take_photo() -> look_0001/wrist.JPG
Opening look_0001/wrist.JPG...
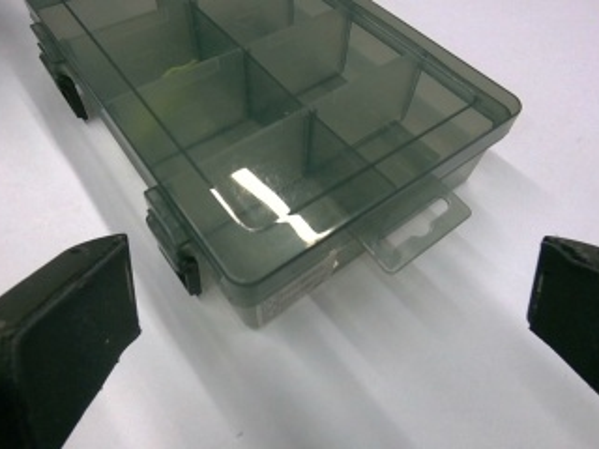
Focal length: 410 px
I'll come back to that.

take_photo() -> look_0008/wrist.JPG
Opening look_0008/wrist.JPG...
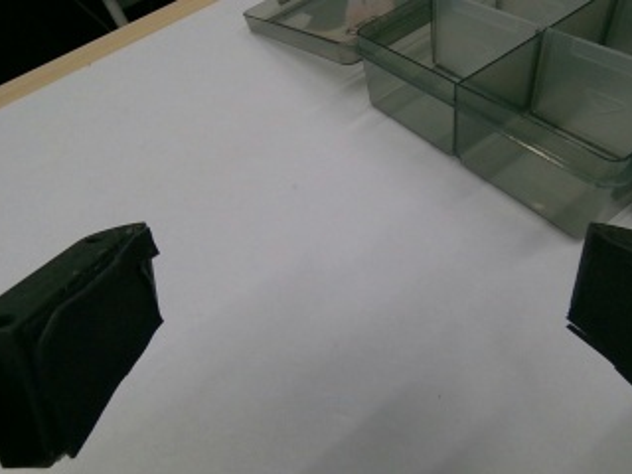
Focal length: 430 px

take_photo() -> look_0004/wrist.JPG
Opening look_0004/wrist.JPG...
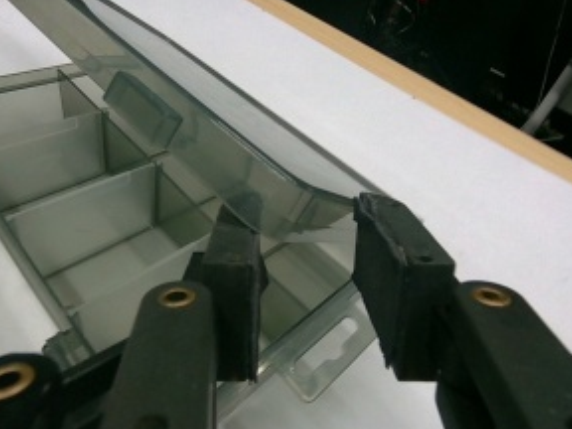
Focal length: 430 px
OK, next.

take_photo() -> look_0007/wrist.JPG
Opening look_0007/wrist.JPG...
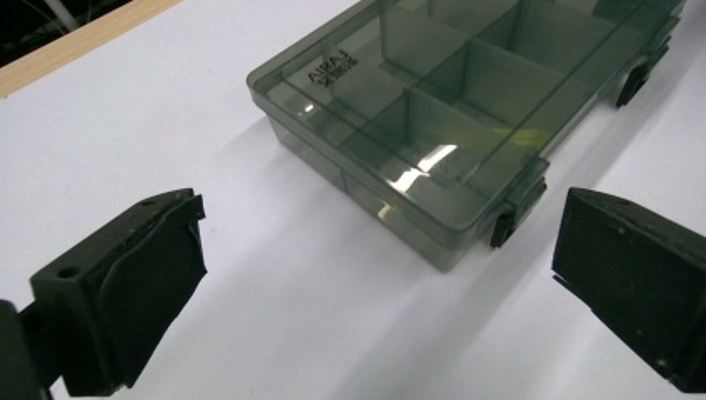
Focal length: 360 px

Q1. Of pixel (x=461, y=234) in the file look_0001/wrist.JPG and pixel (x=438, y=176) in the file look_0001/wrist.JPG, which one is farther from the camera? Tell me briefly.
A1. Farther: pixel (x=461, y=234) in the file look_0001/wrist.JPG

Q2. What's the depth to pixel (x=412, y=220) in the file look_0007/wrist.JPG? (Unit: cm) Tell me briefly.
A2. 14.0 cm or so.

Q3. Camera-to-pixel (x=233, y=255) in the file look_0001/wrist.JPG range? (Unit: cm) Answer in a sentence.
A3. I'd say 12.0 cm.

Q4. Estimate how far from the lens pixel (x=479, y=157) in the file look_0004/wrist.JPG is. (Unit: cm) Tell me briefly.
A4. Somewhere near 33.4 cm.

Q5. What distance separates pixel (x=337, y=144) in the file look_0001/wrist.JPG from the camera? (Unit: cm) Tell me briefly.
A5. 15.3 cm from the camera.

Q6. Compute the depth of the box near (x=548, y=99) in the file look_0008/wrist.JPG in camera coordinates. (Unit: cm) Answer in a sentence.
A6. I'd say 18.4 cm.

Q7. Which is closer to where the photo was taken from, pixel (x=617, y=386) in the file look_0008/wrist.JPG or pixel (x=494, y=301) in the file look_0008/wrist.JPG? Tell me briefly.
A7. Should be pixel (x=617, y=386) in the file look_0008/wrist.JPG.

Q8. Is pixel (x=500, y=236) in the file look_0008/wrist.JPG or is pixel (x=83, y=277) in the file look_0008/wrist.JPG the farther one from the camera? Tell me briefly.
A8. Pixel (x=500, y=236) in the file look_0008/wrist.JPG, by depth.

